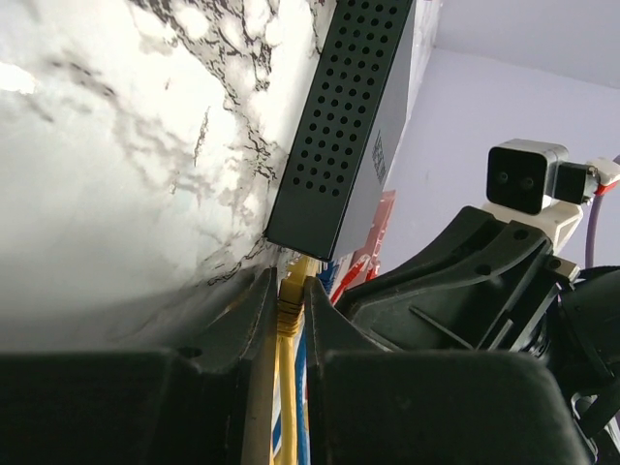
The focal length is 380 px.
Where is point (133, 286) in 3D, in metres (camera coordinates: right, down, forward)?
(-0.035, 0.010, 0.074)

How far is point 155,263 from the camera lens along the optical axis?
0.258ft

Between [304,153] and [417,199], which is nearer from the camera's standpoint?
[304,153]

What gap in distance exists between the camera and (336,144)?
0.134 metres

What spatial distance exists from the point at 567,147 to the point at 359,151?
29.98 inches

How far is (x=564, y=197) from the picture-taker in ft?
0.767

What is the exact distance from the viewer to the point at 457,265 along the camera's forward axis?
208 mm

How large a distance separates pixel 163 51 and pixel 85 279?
3.9 cm

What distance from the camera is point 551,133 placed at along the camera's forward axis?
721 mm

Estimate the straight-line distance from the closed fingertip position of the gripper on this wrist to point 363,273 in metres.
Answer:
0.385

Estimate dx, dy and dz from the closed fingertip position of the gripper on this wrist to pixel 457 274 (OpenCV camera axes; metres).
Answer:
(0.083, 0.001, 0.051)

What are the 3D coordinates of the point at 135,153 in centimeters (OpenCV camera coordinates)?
(-3.0, -1.4, 6.3)

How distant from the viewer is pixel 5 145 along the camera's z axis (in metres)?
0.043

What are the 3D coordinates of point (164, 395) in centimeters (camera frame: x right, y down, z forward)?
(-1.5, 1.6, 3.7)

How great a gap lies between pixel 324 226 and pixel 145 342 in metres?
0.069

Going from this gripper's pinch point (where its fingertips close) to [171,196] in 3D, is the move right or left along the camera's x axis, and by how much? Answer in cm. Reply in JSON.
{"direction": "left", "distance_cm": 2.2}

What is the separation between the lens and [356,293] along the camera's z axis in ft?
0.622

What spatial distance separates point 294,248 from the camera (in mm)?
136

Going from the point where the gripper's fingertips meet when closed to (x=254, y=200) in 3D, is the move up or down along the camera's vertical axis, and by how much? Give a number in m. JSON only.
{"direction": "up", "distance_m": 0.030}

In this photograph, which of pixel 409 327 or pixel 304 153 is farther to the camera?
pixel 409 327

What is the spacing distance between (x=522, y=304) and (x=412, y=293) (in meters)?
0.075

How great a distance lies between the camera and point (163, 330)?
9.1 centimetres

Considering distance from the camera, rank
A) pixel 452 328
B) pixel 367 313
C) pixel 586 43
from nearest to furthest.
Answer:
pixel 367 313
pixel 452 328
pixel 586 43

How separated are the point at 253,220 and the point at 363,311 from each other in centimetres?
8.1

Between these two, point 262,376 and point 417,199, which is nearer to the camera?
point 262,376

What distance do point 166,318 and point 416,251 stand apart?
0.729 metres

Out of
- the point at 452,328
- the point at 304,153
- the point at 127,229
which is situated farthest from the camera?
the point at 452,328
